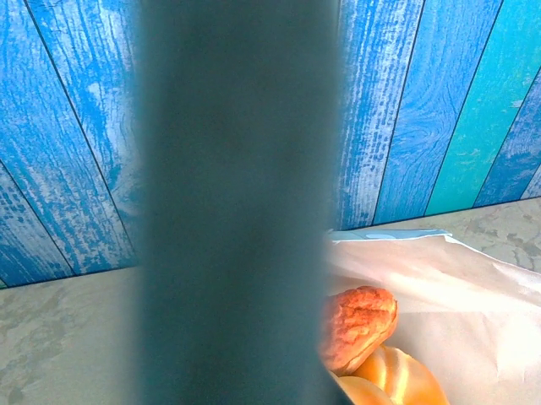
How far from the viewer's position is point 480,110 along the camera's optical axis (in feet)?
1.477

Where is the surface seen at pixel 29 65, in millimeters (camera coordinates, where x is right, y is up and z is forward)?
(-231, 131, 311)

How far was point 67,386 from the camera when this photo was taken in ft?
1.190

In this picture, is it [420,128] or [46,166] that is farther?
[420,128]

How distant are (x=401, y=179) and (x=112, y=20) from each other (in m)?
0.420

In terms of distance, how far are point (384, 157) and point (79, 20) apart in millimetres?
390

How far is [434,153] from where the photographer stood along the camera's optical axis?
0.483m

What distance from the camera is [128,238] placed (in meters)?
0.470

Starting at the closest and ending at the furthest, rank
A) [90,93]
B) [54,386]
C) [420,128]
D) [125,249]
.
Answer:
[90,93] < [54,386] < [420,128] < [125,249]

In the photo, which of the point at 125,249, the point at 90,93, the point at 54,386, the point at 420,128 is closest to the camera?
the point at 90,93

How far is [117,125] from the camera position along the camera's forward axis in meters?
0.365

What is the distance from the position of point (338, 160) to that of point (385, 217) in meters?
0.158

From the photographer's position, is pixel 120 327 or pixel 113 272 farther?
pixel 113 272

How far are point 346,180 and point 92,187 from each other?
0.340m

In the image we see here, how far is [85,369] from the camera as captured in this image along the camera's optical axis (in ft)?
1.233

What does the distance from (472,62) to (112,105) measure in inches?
16.73

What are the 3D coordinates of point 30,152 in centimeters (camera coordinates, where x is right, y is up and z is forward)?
(-26.9, 5.6, 36.3)

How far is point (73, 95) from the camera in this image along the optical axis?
33.6cm

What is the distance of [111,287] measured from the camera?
0.456 metres

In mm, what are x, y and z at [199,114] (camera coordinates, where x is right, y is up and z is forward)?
(-34, 41, 154)

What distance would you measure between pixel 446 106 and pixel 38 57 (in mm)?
471

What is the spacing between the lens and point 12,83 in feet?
1.041

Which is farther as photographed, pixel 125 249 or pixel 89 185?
pixel 125 249
